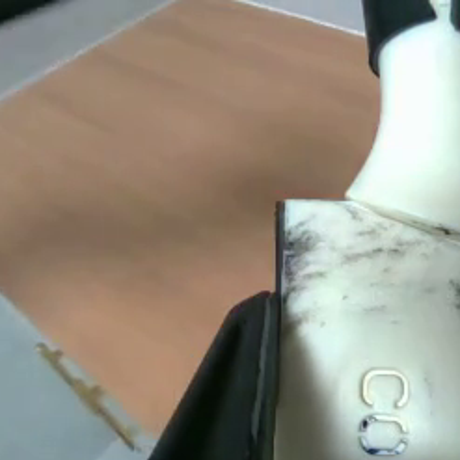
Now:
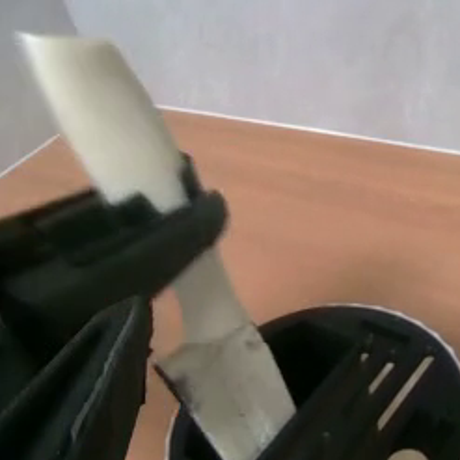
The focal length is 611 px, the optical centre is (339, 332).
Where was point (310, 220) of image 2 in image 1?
hidden
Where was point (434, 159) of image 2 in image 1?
out of view
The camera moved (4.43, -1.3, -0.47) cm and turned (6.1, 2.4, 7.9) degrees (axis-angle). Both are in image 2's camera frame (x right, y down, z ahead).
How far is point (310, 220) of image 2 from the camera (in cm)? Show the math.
Match in image 1: hidden, so can't triangulate
Depth ≈ 75.2 cm
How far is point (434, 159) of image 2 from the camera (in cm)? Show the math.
Match in image 1: out of view, so can't triangulate
Depth ≈ 78.7 cm
